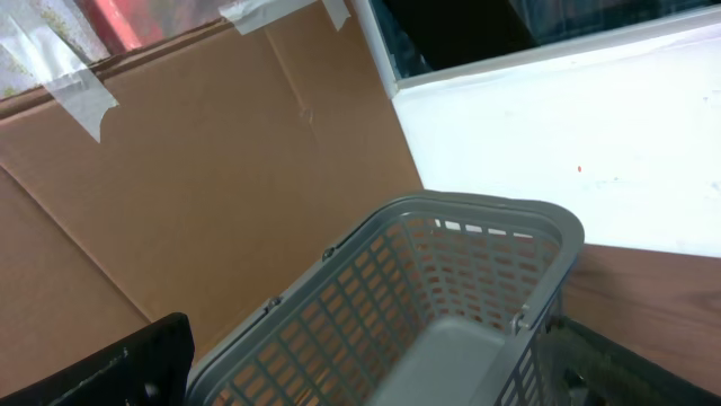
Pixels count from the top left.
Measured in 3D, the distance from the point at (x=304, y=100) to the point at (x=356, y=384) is 46.6 centimeters.
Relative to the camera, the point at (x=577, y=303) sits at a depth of 61.4 centimeters.
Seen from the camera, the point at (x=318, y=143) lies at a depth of 66.2 centimeters.
